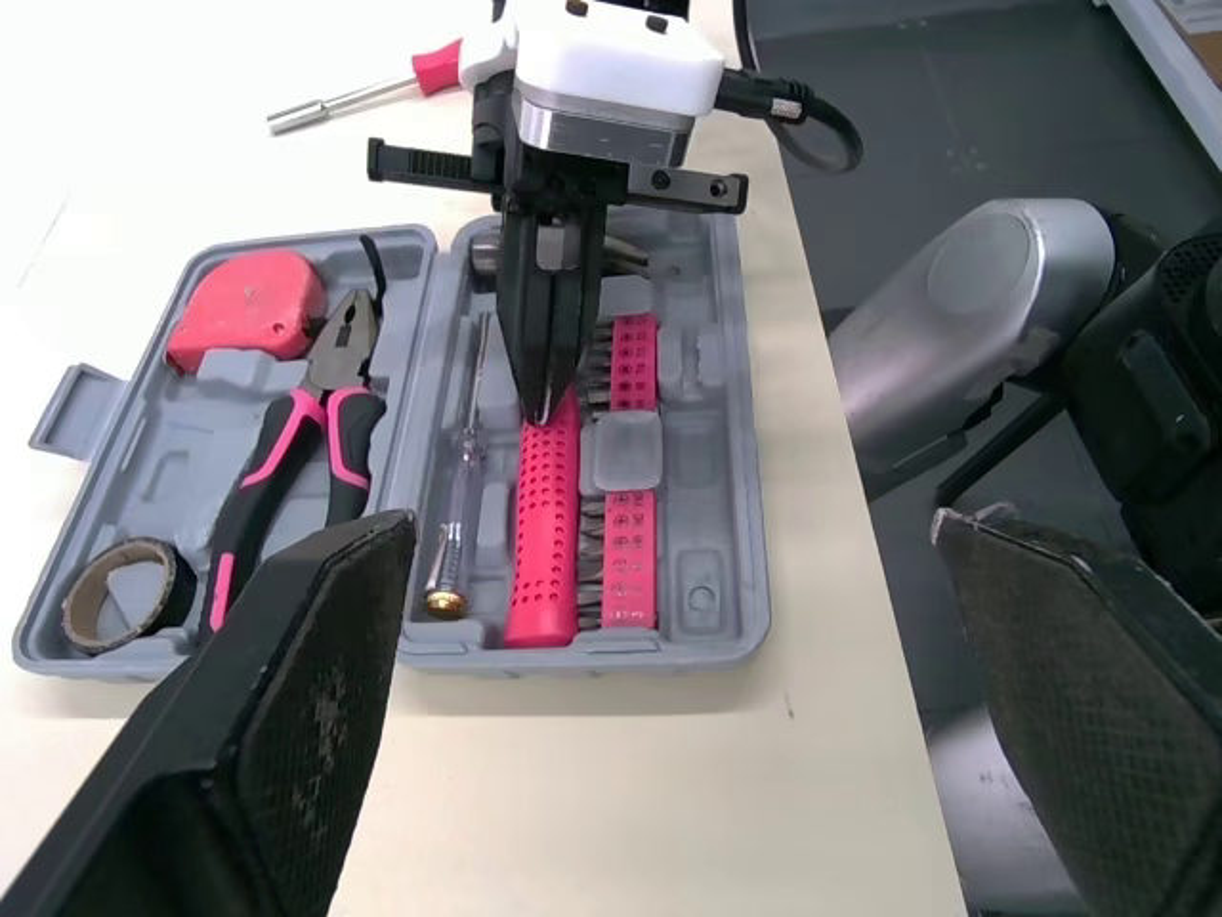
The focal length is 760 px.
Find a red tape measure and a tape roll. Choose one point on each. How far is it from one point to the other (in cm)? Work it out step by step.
Red tape measure: pixel (239, 308), depth ≈ 31.4 cm
Tape roll: pixel (115, 595), depth ≈ 25.3 cm
Offset across the image ≈ 11.0 cm
Depth offset = 31.4 - 25.3 = 6.1 cm
Total distance = √(offset across the image² + depth offset²) = √(11.0² + 6.1²) = 12.6 cm
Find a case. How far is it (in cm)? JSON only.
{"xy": [736, 537], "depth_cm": 23.2}
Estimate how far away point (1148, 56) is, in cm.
117.5
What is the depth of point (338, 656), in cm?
7.2
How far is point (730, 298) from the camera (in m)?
0.277
